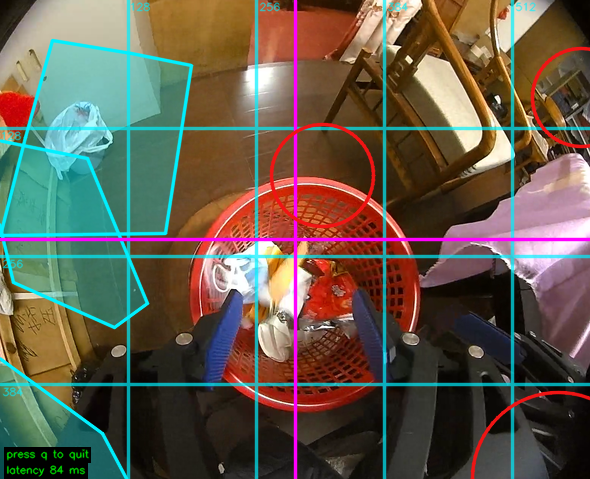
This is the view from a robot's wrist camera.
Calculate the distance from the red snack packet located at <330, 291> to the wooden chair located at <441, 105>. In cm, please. 54.0 cm.
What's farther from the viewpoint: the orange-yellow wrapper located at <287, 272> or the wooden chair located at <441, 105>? The wooden chair.
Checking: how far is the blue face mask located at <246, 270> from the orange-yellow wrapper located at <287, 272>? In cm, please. 5.0 cm.
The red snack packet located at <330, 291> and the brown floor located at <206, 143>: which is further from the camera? The brown floor.
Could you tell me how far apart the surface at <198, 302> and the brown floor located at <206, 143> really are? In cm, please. 82.1 cm.
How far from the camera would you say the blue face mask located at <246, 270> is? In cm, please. 24.0 cm.
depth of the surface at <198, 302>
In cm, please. 16.0 cm.
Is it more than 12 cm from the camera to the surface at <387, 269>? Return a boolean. True
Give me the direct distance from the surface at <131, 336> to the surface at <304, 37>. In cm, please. 184.5 cm.
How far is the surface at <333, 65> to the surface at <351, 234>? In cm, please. 144.7 cm.
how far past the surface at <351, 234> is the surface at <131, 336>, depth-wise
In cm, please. 30.9 cm.
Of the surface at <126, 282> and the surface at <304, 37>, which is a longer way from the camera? The surface at <304, 37>.
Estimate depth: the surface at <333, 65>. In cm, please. 118.2 cm.
